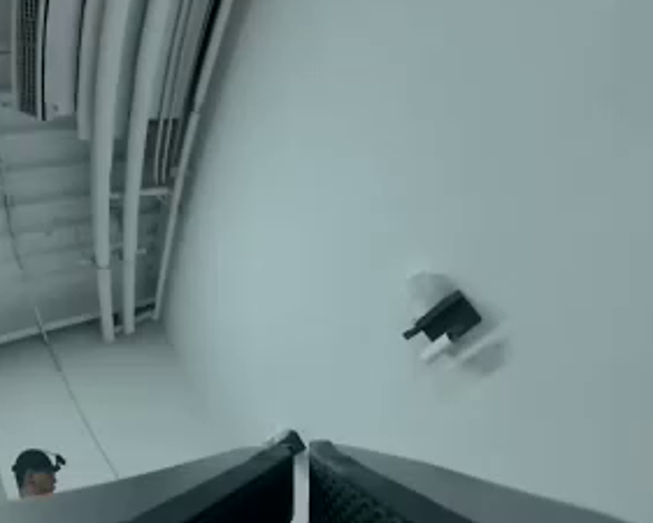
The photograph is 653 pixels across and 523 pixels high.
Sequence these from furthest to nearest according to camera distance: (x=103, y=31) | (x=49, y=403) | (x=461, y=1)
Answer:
(x=49, y=403) → (x=103, y=31) → (x=461, y=1)

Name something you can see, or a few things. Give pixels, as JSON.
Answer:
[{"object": "holder", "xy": [440, 319]}]

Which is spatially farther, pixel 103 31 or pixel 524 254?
pixel 103 31

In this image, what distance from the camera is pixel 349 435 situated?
132.9cm

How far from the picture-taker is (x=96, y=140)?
4.565 ft

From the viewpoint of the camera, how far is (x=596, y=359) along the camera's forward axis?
2.176 feet

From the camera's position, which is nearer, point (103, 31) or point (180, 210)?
point (103, 31)

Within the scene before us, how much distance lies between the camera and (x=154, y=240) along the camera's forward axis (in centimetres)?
257.1

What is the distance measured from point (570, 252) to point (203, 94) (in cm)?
158.1

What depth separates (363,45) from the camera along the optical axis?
3.092ft

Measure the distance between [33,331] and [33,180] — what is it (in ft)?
4.57

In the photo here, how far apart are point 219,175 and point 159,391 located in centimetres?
185.4

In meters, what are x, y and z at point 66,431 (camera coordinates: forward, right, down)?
(1.976, -1.850, 1.226)

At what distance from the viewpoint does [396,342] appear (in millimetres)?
1078

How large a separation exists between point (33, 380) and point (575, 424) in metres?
3.23

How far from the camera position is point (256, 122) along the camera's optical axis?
1384 millimetres

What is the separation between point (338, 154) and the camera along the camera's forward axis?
1.10 m

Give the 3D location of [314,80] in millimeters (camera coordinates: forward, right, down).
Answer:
(1106, -32, -611)
